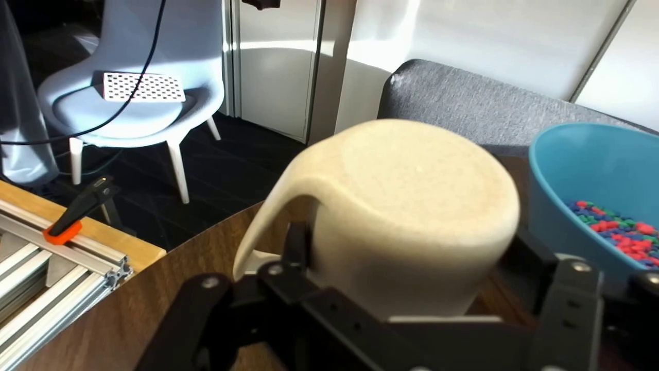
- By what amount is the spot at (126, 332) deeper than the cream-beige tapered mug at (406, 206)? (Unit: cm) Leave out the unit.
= 6
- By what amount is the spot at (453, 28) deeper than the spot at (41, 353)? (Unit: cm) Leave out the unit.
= 117
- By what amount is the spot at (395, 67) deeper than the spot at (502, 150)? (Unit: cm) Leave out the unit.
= 32
